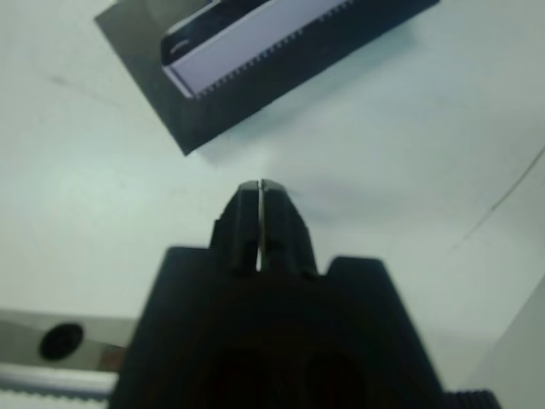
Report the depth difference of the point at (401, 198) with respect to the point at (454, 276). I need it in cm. roughly -2.2 cm
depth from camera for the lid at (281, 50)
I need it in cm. roughly 9.3 cm
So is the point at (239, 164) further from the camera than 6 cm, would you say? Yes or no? yes
